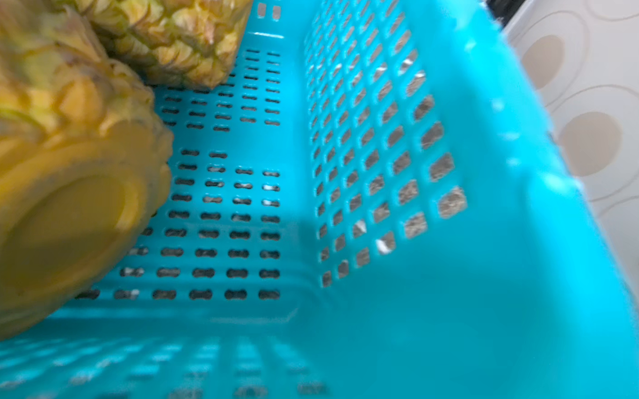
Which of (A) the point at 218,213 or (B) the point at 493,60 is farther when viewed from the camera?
(A) the point at 218,213

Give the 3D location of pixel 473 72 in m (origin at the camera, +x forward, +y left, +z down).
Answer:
(0.080, -0.040, -0.031)

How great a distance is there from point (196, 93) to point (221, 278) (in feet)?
0.38

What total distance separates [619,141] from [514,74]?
28.8 centimetres

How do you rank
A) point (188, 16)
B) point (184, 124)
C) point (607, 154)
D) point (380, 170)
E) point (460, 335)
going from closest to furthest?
point (460, 335)
point (380, 170)
point (188, 16)
point (184, 124)
point (607, 154)

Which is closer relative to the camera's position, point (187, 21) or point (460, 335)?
point (460, 335)

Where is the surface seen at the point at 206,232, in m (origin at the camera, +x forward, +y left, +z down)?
(0.151, 0.057, 0.015)

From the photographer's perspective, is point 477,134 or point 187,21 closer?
point 477,134

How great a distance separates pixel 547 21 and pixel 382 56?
13.94 inches

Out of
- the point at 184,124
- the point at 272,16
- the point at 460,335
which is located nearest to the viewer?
the point at 460,335

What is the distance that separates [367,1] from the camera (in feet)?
0.48

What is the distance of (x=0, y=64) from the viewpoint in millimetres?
62

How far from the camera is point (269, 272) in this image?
150 millimetres

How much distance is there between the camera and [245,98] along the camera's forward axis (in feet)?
0.65

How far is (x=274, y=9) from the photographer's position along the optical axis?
223 millimetres

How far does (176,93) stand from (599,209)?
363 mm

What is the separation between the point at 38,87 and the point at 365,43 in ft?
0.41

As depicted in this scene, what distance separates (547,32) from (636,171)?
0.18 m

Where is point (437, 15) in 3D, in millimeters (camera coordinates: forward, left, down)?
(97, -37, -55)

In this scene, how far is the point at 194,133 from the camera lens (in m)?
0.17

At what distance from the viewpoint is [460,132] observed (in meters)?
0.08

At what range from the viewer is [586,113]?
0.999 feet

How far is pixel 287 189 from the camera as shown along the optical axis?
174mm
